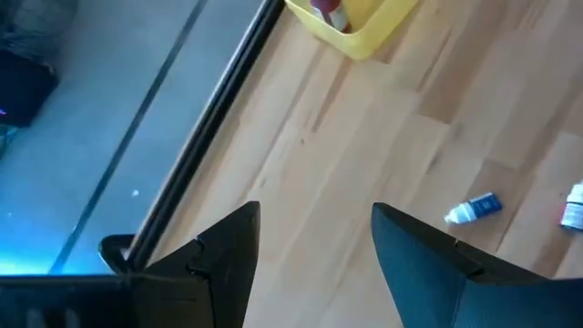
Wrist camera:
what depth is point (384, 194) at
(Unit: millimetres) The camera is 326 millimetres from point (384, 194).
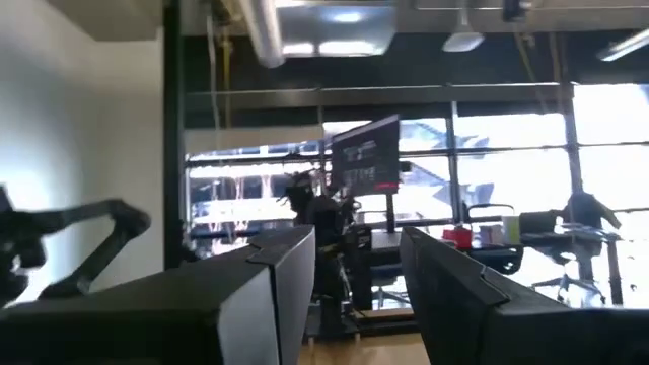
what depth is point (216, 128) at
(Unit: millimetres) The camera is 3598 millimetres from point (216, 128).
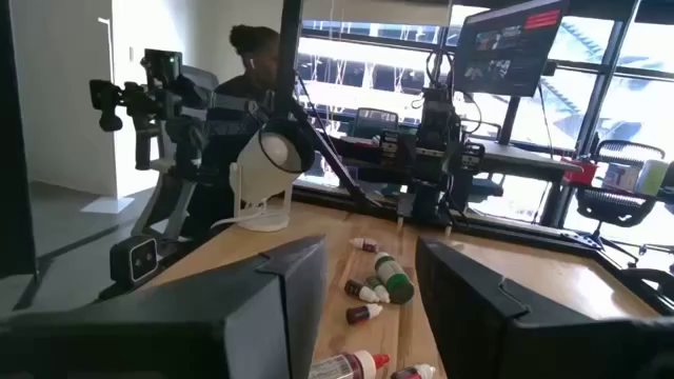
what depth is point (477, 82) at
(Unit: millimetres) The camera is 1352 millimetres from point (477, 82).
